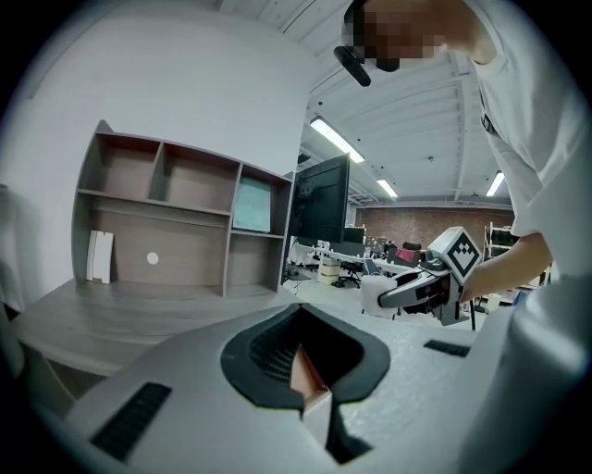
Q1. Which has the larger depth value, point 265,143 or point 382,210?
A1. point 382,210

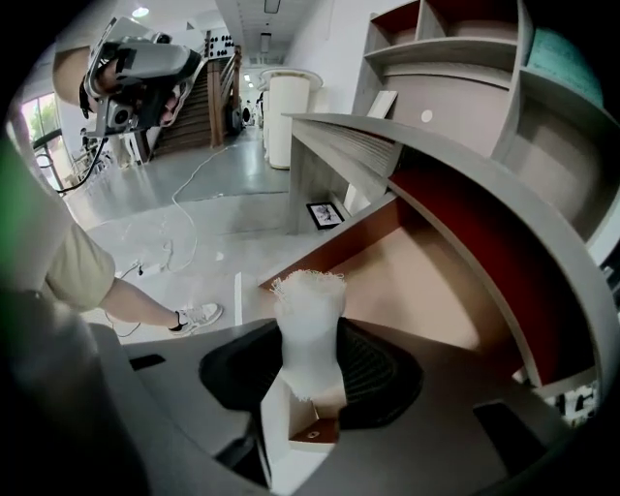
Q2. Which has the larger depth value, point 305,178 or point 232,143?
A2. point 232,143

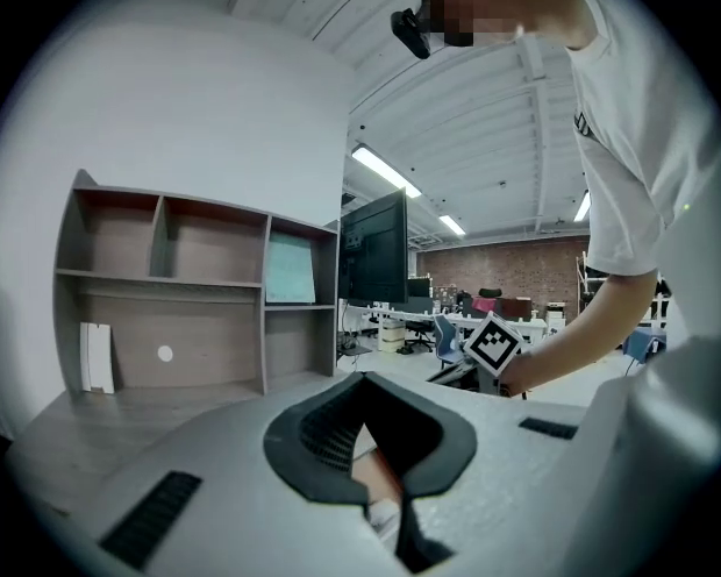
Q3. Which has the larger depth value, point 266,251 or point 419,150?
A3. point 419,150

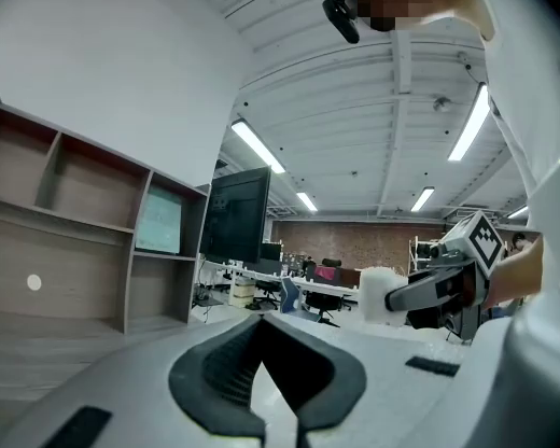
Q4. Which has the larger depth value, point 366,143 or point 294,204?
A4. point 294,204

